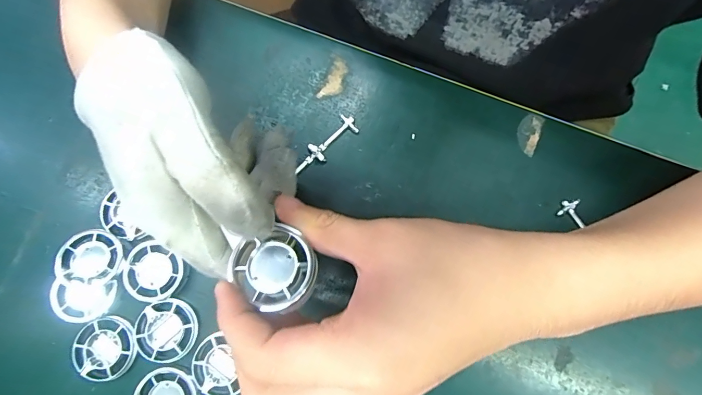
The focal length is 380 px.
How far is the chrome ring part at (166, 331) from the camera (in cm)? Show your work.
Endpoints: (169, 298), (168, 363)
True size ≈ 4.1 cm
Size in the image = √((169 - 168)² + (363 - 298)²) = 65 px
Distance from the camera = focal length · true size / size in the image = 380 · 4.1 / 65 = 24.0 cm
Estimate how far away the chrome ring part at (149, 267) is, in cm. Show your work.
Endpoints: (153, 240), (153, 302)
True size ≈ 4.1 cm
Size in the image = 302 - 240 = 62 px
Distance from the camera = focal length · true size / size in the image = 380 · 4.1 / 62 = 25.1 cm
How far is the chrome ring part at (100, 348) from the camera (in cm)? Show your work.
Endpoints: (104, 316), (104, 382)
True size ≈ 4.2 cm
Size in the image = 382 - 316 = 66 px
Distance from the camera = focal length · true size / size in the image = 380 · 4.2 / 66 = 24.2 cm
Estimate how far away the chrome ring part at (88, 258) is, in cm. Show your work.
Endpoints: (56, 255), (123, 255)
True size ≈ 4.3 cm
Size in the image = 123 - 56 = 67 px
Distance from the camera = focal length · true size / size in the image = 380 · 4.3 / 67 = 24.4 cm
